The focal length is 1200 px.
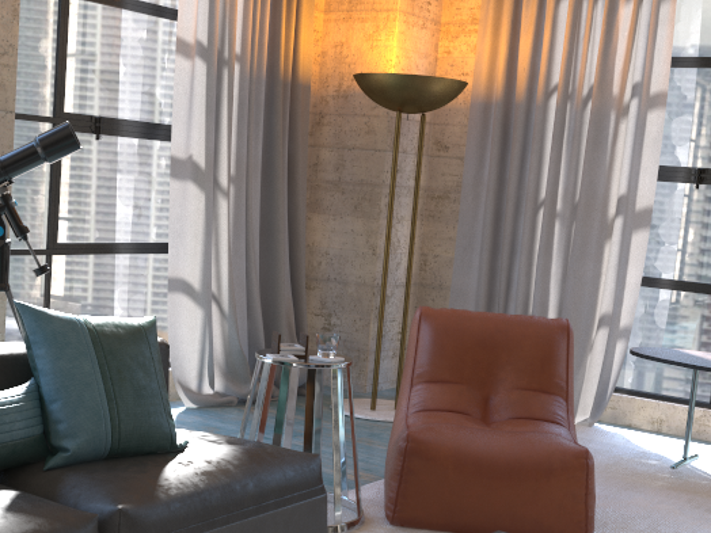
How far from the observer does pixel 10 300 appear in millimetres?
4616

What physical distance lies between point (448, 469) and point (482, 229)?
296cm

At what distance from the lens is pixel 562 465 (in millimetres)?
4389

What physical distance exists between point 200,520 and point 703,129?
4.33 meters

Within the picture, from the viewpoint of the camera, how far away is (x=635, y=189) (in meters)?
6.64

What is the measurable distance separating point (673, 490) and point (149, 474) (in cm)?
282

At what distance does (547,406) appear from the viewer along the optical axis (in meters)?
4.90

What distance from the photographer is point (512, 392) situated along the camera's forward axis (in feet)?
16.2

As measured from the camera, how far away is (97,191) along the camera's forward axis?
5.98m

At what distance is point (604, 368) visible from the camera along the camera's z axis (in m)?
6.70

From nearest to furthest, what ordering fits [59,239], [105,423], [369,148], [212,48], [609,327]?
[105,423]
[59,239]
[212,48]
[609,327]
[369,148]

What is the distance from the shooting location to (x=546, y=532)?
4383mm

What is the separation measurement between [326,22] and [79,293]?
2.43m

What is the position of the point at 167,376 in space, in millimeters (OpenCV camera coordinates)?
(-640, 374, 4058)

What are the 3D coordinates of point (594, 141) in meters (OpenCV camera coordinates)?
(1.31, -0.68, 6.73)

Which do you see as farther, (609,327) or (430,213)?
(430,213)

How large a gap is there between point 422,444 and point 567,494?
1.82ft

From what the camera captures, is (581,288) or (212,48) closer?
(212,48)

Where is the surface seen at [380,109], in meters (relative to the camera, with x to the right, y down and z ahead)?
(0.14, -0.92, 7.14)

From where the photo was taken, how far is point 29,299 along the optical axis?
18.6 feet

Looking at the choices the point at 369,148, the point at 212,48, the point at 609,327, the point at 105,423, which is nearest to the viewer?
the point at 105,423

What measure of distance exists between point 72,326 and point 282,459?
31.9 inches
